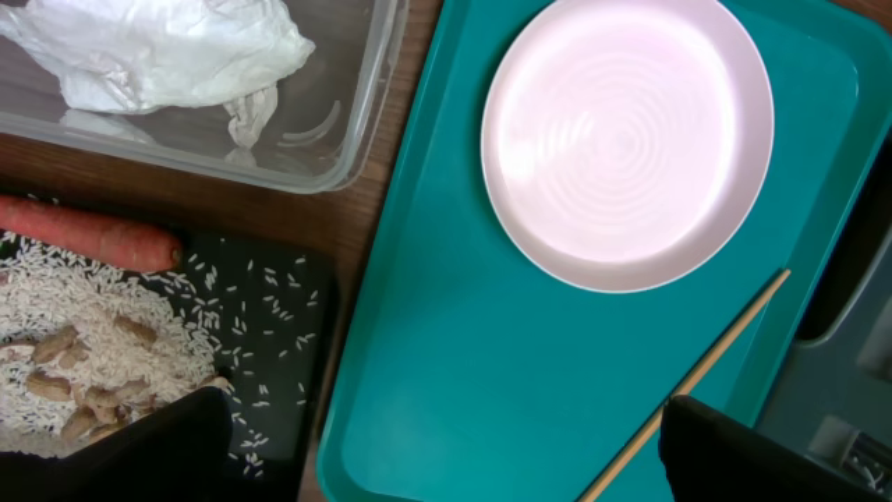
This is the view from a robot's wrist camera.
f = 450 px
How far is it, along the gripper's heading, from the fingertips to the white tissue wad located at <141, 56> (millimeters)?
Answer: ~166 millimeters
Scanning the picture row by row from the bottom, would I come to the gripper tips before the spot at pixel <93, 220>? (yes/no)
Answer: Yes
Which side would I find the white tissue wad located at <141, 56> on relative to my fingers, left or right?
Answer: Left
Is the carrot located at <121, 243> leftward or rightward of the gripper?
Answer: Left
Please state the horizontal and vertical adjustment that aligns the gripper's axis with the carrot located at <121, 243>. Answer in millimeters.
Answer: Left by 176 millimeters, then down by 31 millimeters
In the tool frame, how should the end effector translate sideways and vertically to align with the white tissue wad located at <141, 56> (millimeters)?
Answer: Left by 148 millimeters, then up by 62 millimeters
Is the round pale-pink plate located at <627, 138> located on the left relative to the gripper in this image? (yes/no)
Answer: No
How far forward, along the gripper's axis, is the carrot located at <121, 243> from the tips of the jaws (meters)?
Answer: ~0.150 meters
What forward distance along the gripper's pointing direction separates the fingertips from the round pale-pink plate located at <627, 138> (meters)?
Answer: ~0.221 meters
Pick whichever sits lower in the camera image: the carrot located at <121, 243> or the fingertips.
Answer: The fingertips
